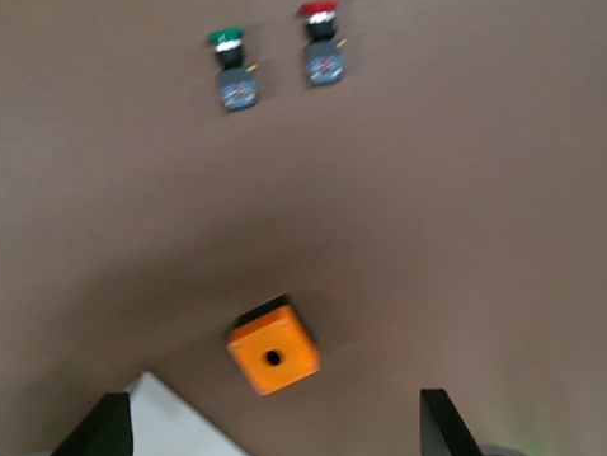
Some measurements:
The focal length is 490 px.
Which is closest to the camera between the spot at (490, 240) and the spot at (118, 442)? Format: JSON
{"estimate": "spot at (118, 442)"}
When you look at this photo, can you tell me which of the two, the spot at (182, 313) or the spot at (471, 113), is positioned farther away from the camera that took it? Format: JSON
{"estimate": "spot at (182, 313)"}
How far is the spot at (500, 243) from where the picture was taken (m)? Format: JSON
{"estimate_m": 0.576}
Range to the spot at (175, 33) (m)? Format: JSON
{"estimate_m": 0.513}
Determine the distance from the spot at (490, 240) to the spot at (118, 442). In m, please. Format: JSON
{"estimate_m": 0.516}
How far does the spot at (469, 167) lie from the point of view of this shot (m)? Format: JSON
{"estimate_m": 0.549}
